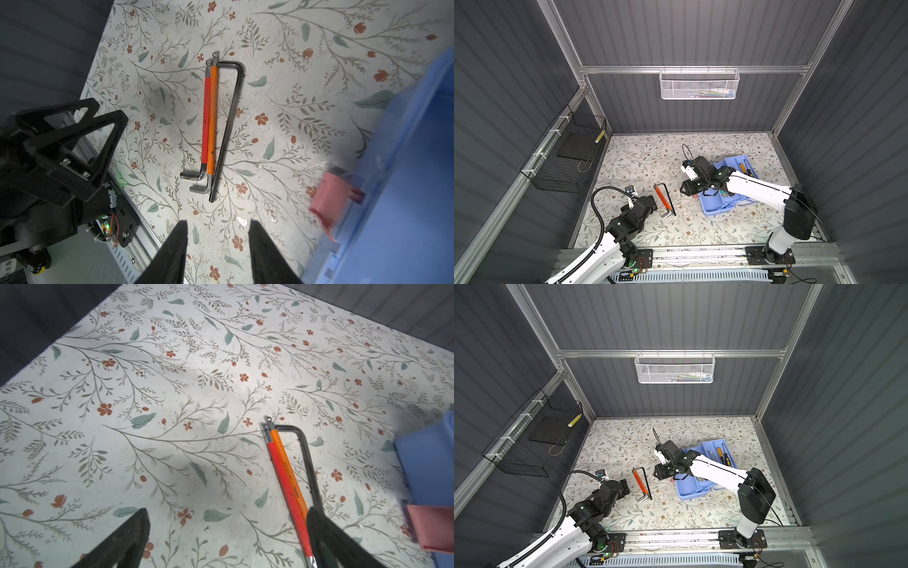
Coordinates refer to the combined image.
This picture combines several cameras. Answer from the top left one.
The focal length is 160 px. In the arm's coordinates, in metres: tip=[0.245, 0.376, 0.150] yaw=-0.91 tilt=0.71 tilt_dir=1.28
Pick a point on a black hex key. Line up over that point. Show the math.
Black hex key: pixel (230, 121)
Spot straight below the gripper: (262, 186)
Gap right in the image ≈ -0.045 m
Gap up in the image ≈ 0.089 m
Image right, in the arm's axes = (cos(yaw), sin(yaw)) = (cos(-0.91), sin(-0.91)) = (0.614, -0.790)
Image up, in the arm's axes = (-sin(yaw), cos(yaw)) = (0.790, 0.614)
Move = gap right · image right + gap up · image up = -0.045 · (0.614, -0.790) + 0.089 · (0.790, 0.614) = (0.043, 0.090) m
Target = tip + move = (0.245, 0.376) + (0.043, 0.090) = (0.288, 0.466) m
Length of the move = √(0.043² + 0.090²) = 0.100 m
Lined up before moving (within 0.02 m)? 0.100 ≥ 0.02, so no
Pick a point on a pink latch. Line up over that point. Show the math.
Pink latch: pixel (329, 199)
Spot straight below the gripper: (262, 186)
Gap right in the image ≈ 0.074 m
Gap up in the image ≈ -0.002 m
Image right, in the arm's axes = (cos(yaw), sin(yaw)) = (cos(-0.91), sin(-0.91)) = (0.614, -0.790)
Image up, in the arm's axes = (-sin(yaw), cos(yaw)) = (0.790, 0.614)
Move = gap right · image right + gap up · image up = 0.074 · (0.614, -0.790) + (-0.002) · (0.790, 0.614) = (0.044, -0.060) m
Target = tip + move = (0.245, 0.376) + (0.044, -0.060) = (0.289, 0.316) m
Length of the move = √(0.044² + (-0.060)²) = 0.074 m
Lined up before moving (within 0.02 m)? 0.074 ≥ 0.02, so no
